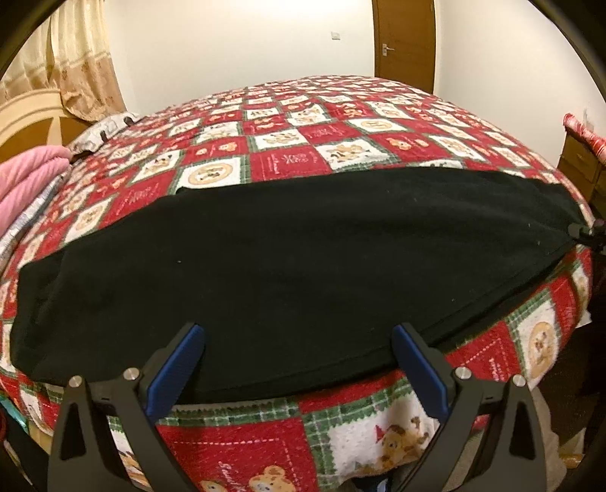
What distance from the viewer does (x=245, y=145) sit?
30.5cm

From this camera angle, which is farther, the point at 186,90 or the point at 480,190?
the point at 186,90

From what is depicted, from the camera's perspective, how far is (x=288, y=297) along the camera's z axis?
0.12 m

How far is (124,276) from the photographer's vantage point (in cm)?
13.8

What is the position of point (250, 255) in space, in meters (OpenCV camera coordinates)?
(-0.028, -0.002, 0.143)

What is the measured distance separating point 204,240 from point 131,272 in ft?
0.21

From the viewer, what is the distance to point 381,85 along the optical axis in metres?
0.76

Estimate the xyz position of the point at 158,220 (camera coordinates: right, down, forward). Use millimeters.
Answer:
(-110, -30, 161)

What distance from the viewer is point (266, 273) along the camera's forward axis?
0.14m

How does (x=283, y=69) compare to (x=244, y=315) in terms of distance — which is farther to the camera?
(x=283, y=69)

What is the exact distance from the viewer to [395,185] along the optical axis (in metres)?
0.18

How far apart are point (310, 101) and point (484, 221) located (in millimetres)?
541

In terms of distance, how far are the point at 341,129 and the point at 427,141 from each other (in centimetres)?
13.8

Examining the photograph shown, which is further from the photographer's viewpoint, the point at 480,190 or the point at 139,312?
the point at 480,190

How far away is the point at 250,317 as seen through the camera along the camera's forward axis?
120mm

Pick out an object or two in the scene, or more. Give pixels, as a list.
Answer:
- wooden nightstand (583, 167)
- brown door (403, 42)
- cream headboard (23, 125)

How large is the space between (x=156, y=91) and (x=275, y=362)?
2.49 metres

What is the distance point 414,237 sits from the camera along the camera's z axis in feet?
0.47
